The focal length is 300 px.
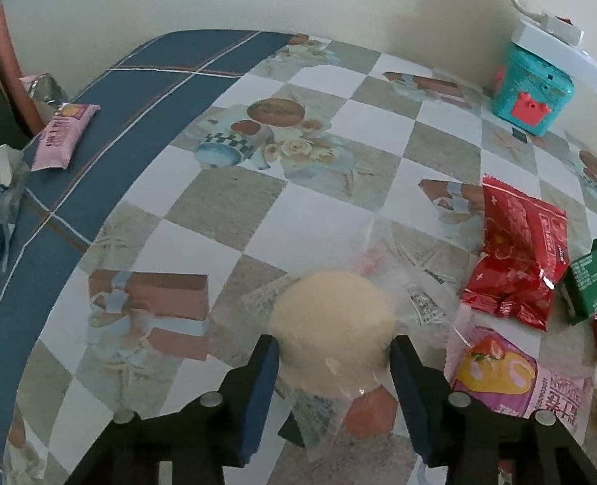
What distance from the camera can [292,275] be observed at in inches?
6.75

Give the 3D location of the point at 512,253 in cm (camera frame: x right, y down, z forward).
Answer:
(12.6, 0.4, 14.6)

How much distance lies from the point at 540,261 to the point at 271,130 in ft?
0.709

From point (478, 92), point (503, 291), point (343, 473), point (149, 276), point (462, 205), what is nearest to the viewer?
point (343, 473)

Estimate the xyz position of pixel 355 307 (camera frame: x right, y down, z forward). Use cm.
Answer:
(2.7, 3.0, 13.8)

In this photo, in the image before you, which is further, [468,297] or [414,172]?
[414,172]

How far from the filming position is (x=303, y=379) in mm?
134

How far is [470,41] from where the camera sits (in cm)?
26.4

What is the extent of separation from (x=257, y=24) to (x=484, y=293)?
456 mm

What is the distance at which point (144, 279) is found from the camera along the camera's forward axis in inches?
6.78

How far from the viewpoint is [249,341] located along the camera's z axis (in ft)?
0.499

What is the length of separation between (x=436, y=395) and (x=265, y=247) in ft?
0.426

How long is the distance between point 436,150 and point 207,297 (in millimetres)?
209

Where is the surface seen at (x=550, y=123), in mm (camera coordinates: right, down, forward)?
(278, -145, 232)

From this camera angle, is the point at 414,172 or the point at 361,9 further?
the point at 361,9

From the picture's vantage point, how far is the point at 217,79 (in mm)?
292

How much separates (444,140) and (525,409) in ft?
0.735

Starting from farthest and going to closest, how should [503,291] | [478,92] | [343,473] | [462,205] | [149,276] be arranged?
[478,92]
[462,205]
[149,276]
[503,291]
[343,473]

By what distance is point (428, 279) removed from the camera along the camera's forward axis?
0.168 metres

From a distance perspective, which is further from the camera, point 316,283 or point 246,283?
point 246,283

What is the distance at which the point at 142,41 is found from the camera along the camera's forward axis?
0.444m

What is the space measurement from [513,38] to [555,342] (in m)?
0.297

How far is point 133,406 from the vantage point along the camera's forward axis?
0.132 meters
